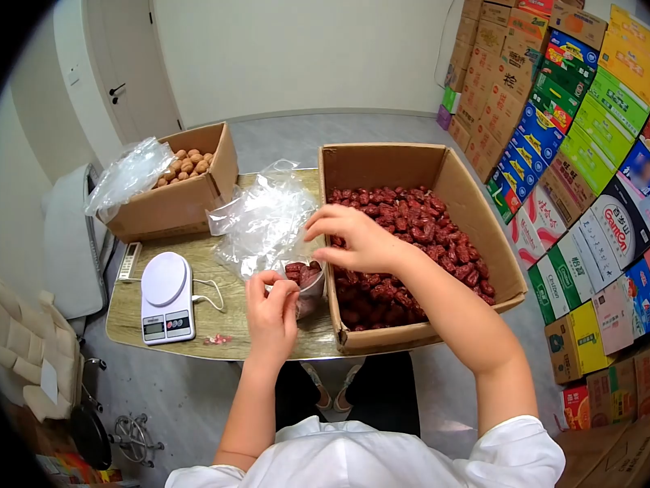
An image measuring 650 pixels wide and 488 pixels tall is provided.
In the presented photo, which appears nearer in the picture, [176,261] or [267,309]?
[267,309]

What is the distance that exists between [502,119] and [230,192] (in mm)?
1943

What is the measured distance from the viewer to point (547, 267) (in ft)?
3.486

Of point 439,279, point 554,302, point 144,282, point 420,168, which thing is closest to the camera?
point 439,279

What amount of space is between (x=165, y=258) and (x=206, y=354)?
0.252 m

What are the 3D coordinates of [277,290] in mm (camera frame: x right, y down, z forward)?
(-59, 58, 303)

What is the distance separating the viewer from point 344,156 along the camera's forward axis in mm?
578

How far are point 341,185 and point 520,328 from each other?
1.493 metres

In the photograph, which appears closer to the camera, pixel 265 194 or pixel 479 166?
pixel 265 194

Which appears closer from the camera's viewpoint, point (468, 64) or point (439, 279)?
point (439, 279)

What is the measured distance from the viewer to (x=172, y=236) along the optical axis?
0.592 m

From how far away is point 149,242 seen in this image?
596 mm

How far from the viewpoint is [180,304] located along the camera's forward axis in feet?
1.571

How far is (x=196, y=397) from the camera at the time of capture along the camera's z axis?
3.413ft

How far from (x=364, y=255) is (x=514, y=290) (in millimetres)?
304

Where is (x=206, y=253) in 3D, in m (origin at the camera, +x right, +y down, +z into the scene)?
(-0.304, 0.023, 0.586)

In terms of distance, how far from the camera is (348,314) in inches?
16.67

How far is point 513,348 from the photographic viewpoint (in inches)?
9.02

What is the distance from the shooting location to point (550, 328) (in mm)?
947

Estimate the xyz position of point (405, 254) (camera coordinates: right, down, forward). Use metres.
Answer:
(0.100, 0.012, 0.300)

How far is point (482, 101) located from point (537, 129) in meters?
0.670

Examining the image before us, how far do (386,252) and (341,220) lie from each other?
0.226 ft

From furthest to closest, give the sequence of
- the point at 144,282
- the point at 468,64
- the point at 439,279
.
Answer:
the point at 468,64
the point at 144,282
the point at 439,279
